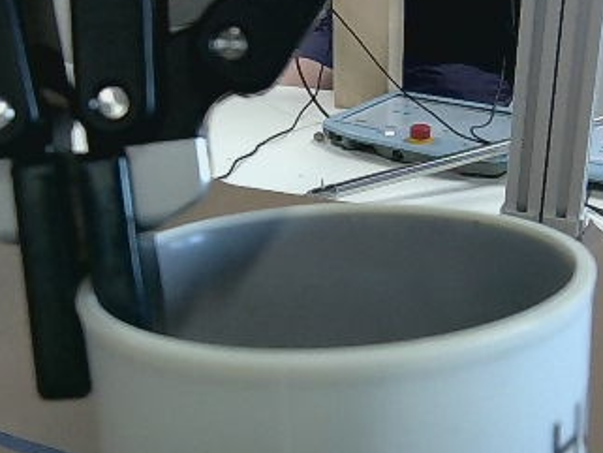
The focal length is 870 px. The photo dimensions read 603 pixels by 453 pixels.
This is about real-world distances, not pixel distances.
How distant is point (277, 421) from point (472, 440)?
0.027m

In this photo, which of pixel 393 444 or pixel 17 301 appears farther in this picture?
pixel 17 301

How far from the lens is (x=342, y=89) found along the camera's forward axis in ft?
4.627

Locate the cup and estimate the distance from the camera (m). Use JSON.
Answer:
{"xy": [352, 420], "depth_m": 0.113}

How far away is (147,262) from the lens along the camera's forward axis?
0.147m

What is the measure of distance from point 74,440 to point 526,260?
40.1 centimetres

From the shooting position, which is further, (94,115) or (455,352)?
(94,115)

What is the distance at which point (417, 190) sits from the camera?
1072 millimetres

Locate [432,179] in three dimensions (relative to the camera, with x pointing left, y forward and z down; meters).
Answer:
(-0.168, 1.103, -0.060)

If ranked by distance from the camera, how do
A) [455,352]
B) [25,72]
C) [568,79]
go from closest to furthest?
[455,352] < [25,72] < [568,79]

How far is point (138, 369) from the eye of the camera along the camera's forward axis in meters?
0.123

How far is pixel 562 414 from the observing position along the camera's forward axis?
0.128 meters

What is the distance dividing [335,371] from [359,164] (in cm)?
108.7

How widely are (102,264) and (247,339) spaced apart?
0.057 metres

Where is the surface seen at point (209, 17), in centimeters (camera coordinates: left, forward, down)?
(1.4, 13.7, -3.3)

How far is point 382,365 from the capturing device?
0.112 m

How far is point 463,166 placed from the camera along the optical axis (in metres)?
1.121

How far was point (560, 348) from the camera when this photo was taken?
0.125 meters
